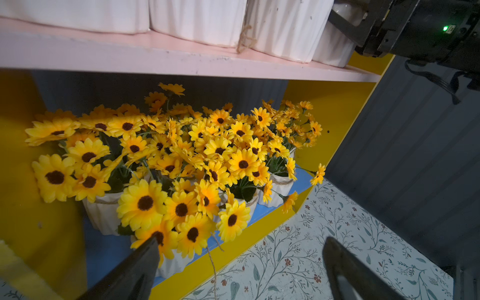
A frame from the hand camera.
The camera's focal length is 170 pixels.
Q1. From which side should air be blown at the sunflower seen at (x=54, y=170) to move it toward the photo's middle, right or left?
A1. left

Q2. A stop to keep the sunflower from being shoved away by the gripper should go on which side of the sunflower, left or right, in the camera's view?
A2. left

